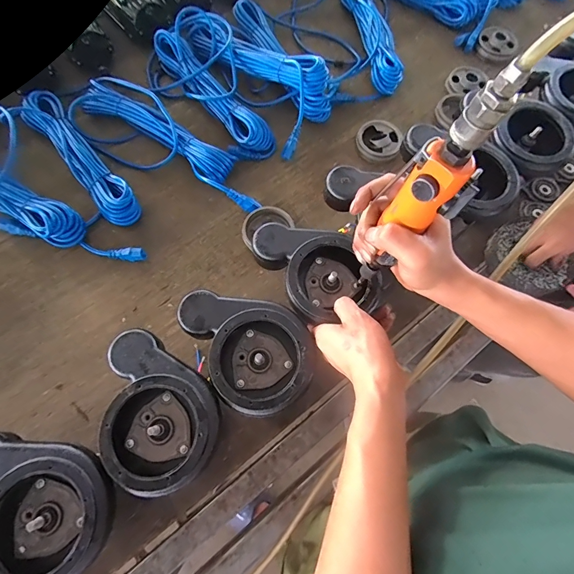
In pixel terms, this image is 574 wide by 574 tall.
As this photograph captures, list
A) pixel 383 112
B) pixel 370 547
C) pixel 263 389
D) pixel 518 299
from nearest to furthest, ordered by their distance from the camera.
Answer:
1. pixel 370 547
2. pixel 518 299
3. pixel 263 389
4. pixel 383 112

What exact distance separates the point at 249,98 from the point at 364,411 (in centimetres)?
71.4

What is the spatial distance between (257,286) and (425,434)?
0.346 metres

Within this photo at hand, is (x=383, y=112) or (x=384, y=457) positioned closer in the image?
(x=384, y=457)

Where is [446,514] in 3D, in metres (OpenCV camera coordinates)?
(0.131, 0.187, 0.293)

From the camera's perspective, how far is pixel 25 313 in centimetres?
60.4

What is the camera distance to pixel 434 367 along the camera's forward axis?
569mm

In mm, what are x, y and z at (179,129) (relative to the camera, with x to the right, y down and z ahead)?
(-203, -299, 677)

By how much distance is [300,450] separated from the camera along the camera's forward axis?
20.72 inches

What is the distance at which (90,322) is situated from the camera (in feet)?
1.955

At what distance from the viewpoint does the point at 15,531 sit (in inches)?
13.67

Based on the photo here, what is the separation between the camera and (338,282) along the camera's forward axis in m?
0.447

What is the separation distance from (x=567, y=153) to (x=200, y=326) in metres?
0.553

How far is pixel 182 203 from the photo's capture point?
67.6 centimetres

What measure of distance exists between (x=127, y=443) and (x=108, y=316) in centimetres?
28.7

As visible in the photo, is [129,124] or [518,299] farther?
[129,124]

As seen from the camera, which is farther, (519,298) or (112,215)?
(112,215)

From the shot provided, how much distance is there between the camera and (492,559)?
246 mm

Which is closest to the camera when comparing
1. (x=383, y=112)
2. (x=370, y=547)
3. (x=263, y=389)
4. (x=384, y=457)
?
(x=370, y=547)

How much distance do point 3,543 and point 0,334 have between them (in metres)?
0.366

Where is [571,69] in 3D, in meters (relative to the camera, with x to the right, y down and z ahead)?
(0.451, -0.345, 0.567)

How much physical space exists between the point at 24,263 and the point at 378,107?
77.0cm

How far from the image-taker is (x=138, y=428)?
38.2 centimetres
